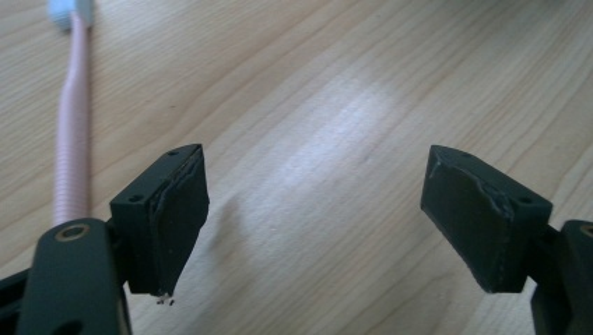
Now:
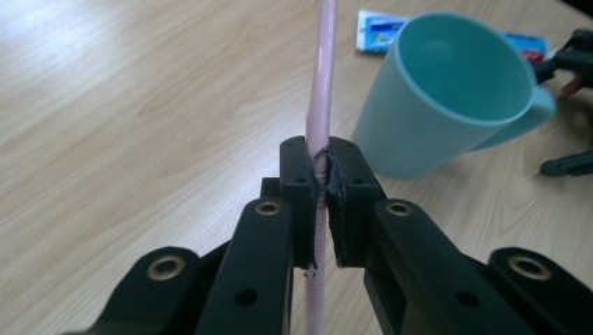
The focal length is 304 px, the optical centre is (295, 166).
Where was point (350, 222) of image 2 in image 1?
on the gripper
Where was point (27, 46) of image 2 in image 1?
out of view
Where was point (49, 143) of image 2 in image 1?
out of view
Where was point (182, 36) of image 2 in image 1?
out of view
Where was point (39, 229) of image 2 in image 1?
out of view
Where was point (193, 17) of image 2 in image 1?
out of view
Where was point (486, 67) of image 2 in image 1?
out of view
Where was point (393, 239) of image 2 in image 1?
on the gripper
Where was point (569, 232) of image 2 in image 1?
out of view
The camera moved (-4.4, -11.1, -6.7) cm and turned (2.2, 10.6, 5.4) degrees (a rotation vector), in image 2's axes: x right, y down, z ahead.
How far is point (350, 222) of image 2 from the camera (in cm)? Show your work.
Match in image 1: it moves with the camera, so can't triangulate
Depth by eye: about 8.3 cm
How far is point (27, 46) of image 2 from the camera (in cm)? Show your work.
Match in image 1: out of view, so can't triangulate
Depth by eye: about 25.0 cm
